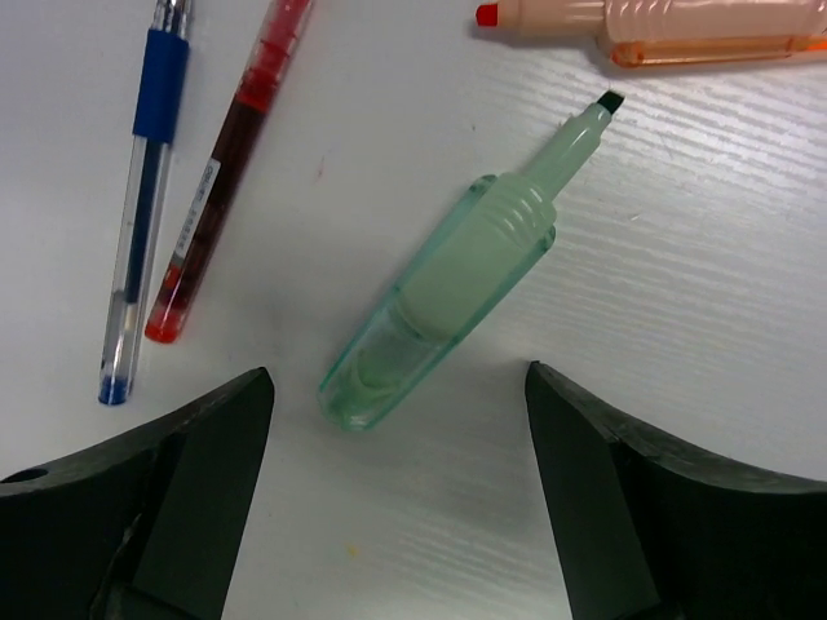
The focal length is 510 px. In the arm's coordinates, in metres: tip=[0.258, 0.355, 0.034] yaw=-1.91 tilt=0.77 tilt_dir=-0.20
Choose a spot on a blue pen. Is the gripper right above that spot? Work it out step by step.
Blue pen: pixel (141, 193)
Spot straight below the gripper: (398, 379)
Gap right in the image ≈ -0.077 m
Gap up in the image ≈ 0.056 m
Image right, in the arm's axes = (cos(yaw), sin(yaw)) = (cos(-1.91), sin(-1.91)) = (-0.333, -0.943)
Image up, in the arm's axes = (-sin(yaw), cos(yaw)) = (0.943, -0.333)
Move = gap right × image right + gap up × image up = -0.077 × (-0.333, -0.943) + 0.056 × (0.943, -0.333) = (0.078, 0.054) m
Goal = tip + move = (0.258, 0.355) + (0.078, 0.054) = (0.336, 0.409) m
Length of the move = √(0.078² + 0.054²) = 0.095 m
Lined up (within 0.02 m)? 0.095 ≥ 0.02, so no
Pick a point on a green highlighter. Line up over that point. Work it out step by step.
Green highlighter: pixel (438, 304)
Spot straight below the gripper: (398, 379)
Gap right in the image ≈ 0.012 m
Gap up in the image ≈ 0.022 m
Image right, in the arm's axes = (cos(yaw), sin(yaw)) = (cos(-1.91), sin(-1.91)) = (-0.333, -0.943)
Image up, in the arm's axes = (-sin(yaw), cos(yaw)) = (0.943, -0.333)
Move = gap right × image right + gap up × image up = 0.012 × (-0.333, -0.943) + 0.022 × (0.943, -0.333) = (0.017, -0.019) m
Goal = tip + move = (0.258, 0.355) + (0.017, -0.019) = (0.275, 0.336) m
Length of the move = √(0.017² + (-0.019)²) = 0.025 m
Lined up before moving (within 0.02 m)? 0.025 ≥ 0.02, so no
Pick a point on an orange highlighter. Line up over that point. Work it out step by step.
Orange highlighter: pixel (672, 29)
Spot straight below the gripper: (398, 379)
Gap right in the image ≈ 0.069 m
Gap up in the image ≈ 0.088 m
Image right, in the arm's axes = (cos(yaw), sin(yaw)) = (cos(-1.91), sin(-1.91)) = (-0.333, -0.943)
Image up, in the arm's axes = (-sin(yaw), cos(yaw)) = (0.943, -0.333)
Move = gap right × image right + gap up × image up = 0.069 × (-0.333, -0.943) + 0.088 × (0.943, -0.333) = (0.060, -0.094) m
Goal = tip + move = (0.258, 0.355) + (0.060, -0.094) = (0.318, 0.261) m
Length of the move = √(0.060² + (-0.094)²) = 0.112 m
Lined up before moving (within 0.02 m)? 0.112 ≥ 0.02, so no
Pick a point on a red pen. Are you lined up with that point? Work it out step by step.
Red pen: pixel (221, 180)
Spot straight below the gripper: (398, 379)
Gap right in the image ≈ -0.049 m
Gap up in the image ≈ 0.058 m
Image right, in the arm's axes = (cos(yaw), sin(yaw)) = (cos(-1.91), sin(-1.91)) = (-0.333, -0.943)
Image up, in the arm's axes = (-sin(yaw), cos(yaw)) = (0.943, -0.333)
Move = gap right × image right + gap up × image up = -0.049 × (-0.333, -0.943) + 0.058 × (0.943, -0.333) = (0.071, 0.027) m
Goal = tip + move = (0.258, 0.355) + (0.071, 0.027) = (0.329, 0.382) m
Length of the move = √(0.071² + 0.027²) = 0.076 m
Lined up (within 0.02 m)? 0.076 ≥ 0.02, so no
